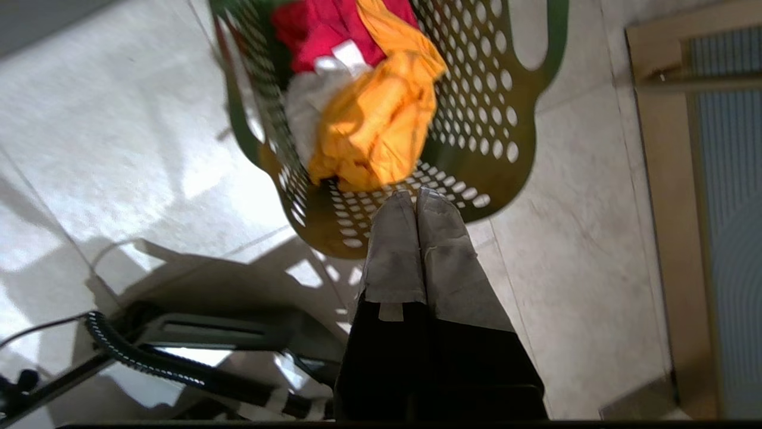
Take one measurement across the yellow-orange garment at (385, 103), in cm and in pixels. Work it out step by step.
Actual size ≈ 13.9 cm
Endpoints: (342, 90), (432, 117)
Apparent size = √((432 - 342)² + (117 - 90)²) = 94 px
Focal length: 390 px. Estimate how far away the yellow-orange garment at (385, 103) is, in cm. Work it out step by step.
Distance = focal length · actual size / apparent size = 390 · 13.9 / 94 = 57.7 cm
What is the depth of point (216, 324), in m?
0.495
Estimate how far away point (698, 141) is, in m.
0.698
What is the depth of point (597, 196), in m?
0.822
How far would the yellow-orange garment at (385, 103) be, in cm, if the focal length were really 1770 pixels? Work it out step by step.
Distance = focal length · actual size / apparent size = 1770 · 13.9 / 94 = 261.7 cm
